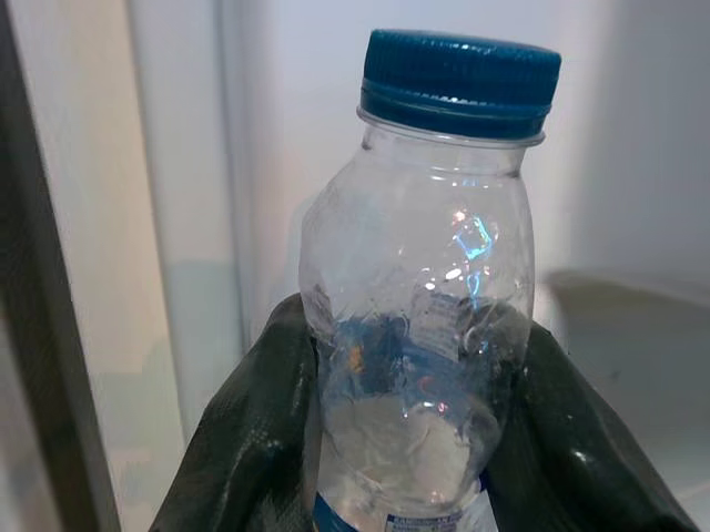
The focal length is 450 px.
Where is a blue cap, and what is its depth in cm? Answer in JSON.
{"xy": [460, 69], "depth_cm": 6.1}
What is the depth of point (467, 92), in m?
0.062
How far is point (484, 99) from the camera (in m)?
0.063
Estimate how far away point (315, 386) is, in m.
0.074
